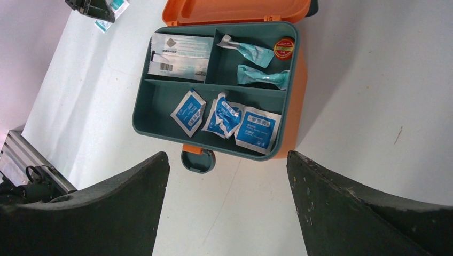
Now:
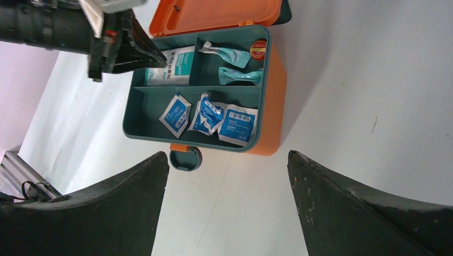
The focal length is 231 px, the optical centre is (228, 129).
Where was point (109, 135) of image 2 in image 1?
[116, 122]
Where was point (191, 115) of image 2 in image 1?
[205, 114]
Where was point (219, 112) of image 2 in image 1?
[237, 114]
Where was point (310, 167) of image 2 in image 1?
on the gripper
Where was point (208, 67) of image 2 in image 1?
[226, 63]
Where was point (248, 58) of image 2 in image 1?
[271, 57]
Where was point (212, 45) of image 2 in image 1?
[232, 39]
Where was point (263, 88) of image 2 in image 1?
[288, 93]
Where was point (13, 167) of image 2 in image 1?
[16, 147]
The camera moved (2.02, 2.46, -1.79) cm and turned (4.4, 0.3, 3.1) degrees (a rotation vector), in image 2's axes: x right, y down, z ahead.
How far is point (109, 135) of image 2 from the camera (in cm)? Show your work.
Same point in image 1: (116, 122)
Lens distortion: small
Without the rotation = (116, 122) rotated by (-4.4, -0.3, -3.1) degrees = (115, 146)
Parallax in y = 146 − 135 = 11 px
Pixels from centre = 146 − 129 = 17 px
Depth = (focal length × move down − pixels from centre × move ahead) ÷ parallax = (231 × 2.46 − 17 × (-1.79)) ÷ 11 = (568.26 − (-30.43)) ÷ 11 = 598.69 ÷ 11 = 54.4 cm
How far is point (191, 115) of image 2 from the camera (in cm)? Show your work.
Same point in image 1: (205, 114)
Lens distortion: small
Without the rotation = (205, 114) rotated by (-4.4, -0.3, -3.1) degrees = (204, 133)
Parallax in y = 133 − 115 = 18 px
Pixels from centre = 133 − 129 = 4 px
Depth = (focal length × move down − pixels from centre × move ahead) ÷ parallax = (231 × 2.46 − 4 × (-1.79)) ÷ 18 = (568.26 − (-7.16)) ÷ 18 = 575.42 ÷ 18 = 32.0 cm
